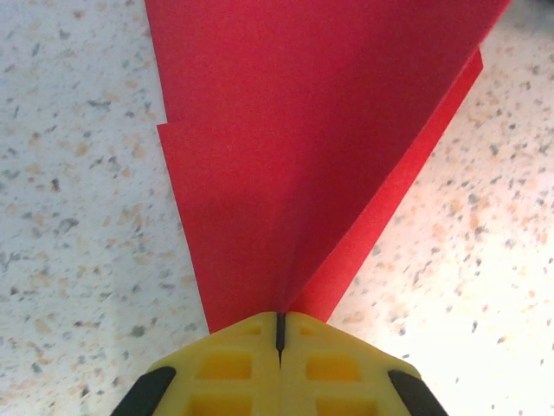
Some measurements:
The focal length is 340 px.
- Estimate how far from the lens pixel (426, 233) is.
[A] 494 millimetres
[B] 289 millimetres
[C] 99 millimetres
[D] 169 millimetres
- C
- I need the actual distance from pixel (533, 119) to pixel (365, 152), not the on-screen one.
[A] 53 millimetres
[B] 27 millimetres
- A
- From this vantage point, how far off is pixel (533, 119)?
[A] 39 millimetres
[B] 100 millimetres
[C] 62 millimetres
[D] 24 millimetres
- B
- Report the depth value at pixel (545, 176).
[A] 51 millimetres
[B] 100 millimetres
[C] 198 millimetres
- B
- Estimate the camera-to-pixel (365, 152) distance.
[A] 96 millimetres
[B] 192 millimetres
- A
